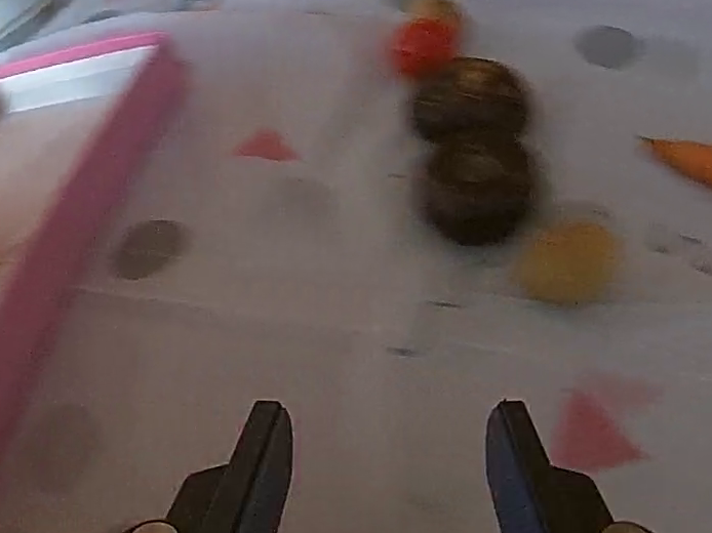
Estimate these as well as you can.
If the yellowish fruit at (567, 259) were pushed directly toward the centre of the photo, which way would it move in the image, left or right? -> left
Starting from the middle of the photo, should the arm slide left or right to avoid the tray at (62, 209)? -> right
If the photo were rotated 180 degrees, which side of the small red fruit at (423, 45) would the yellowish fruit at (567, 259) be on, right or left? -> left
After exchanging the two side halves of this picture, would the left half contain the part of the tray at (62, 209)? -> no
